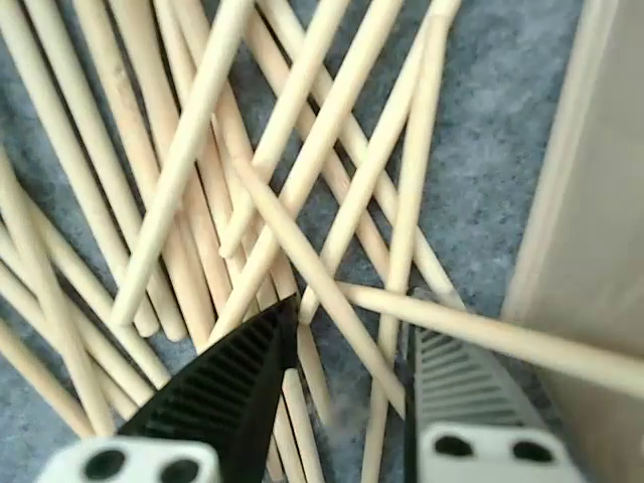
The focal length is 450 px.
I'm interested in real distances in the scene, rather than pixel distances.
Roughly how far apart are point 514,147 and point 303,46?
0.207 ft

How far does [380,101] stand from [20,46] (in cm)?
9.3

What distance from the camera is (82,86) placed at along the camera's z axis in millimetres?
120

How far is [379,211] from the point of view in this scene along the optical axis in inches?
5.38

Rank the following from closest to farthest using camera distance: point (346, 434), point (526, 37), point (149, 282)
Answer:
point (526, 37), point (149, 282), point (346, 434)

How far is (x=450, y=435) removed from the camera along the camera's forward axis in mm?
77

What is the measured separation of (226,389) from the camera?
97mm

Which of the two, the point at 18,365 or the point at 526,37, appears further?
the point at 18,365

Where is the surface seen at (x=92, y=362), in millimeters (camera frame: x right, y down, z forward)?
(-79, 42, 158)

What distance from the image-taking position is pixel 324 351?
161 mm

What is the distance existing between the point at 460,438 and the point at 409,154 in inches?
2.80

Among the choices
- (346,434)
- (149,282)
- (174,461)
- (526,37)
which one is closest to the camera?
(174,461)

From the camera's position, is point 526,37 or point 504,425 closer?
point 504,425

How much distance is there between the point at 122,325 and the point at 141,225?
33 mm

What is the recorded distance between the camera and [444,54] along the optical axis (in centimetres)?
11.2

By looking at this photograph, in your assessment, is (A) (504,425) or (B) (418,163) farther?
(B) (418,163)

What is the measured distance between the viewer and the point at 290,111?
0.383ft

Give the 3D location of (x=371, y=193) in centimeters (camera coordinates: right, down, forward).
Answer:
(1.4, -1.3, 12.7)

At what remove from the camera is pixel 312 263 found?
0.122 m

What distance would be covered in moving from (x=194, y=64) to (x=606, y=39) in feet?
0.338

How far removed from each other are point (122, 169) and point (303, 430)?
109 mm

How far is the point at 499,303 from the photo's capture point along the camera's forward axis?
0.482 feet

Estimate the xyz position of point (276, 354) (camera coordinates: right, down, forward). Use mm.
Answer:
(-12, 30, 119)
